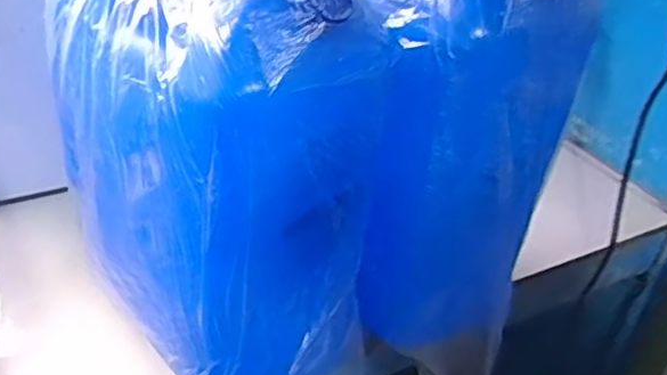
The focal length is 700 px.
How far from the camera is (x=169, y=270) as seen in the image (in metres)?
0.570

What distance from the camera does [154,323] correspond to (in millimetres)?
628

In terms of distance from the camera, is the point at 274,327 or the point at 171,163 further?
the point at 274,327

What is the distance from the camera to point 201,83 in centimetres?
45.1

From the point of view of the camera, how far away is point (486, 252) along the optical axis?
2.203ft

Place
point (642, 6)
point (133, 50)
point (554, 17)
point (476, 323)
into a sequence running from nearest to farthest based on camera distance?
point (133, 50) → point (554, 17) → point (476, 323) → point (642, 6)

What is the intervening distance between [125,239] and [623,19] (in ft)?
2.450

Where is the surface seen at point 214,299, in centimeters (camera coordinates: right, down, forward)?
(-9.6, 8.9, 55.6)

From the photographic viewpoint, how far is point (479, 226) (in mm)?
649

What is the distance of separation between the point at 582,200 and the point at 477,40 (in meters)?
0.570

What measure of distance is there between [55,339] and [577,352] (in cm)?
78.9

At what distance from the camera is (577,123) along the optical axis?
109.3cm

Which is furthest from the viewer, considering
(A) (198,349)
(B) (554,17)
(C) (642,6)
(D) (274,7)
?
(C) (642,6)

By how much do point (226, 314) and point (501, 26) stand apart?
307 mm

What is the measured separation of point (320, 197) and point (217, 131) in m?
0.112

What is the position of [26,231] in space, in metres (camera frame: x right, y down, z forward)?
(-0.369, 0.055, 0.803)

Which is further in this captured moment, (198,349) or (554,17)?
(198,349)

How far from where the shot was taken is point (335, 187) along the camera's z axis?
0.539 meters

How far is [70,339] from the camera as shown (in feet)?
2.315

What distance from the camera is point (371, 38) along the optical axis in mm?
478

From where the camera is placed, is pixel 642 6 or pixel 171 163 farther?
pixel 642 6

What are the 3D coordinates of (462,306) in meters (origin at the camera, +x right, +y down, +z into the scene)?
(0.120, 0.112, 0.703)

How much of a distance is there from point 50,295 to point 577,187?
0.750 metres
